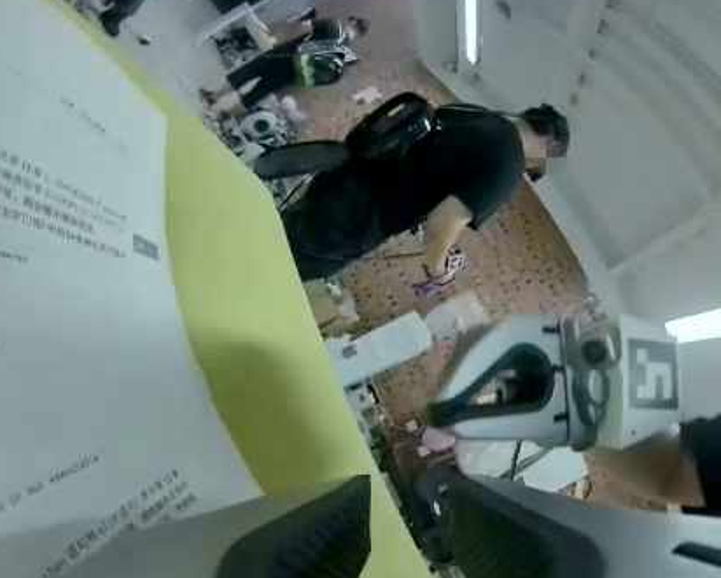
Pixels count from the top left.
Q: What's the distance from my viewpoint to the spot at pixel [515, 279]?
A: 205.8 centimetres.
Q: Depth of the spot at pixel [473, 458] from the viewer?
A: 165.1 centimetres.
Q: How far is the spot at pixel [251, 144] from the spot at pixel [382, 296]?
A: 156.9 centimetres.
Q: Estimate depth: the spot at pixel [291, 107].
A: 319.8 centimetres.
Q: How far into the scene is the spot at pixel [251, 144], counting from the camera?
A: 174.8 centimetres.
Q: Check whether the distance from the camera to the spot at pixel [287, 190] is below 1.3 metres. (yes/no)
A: No.
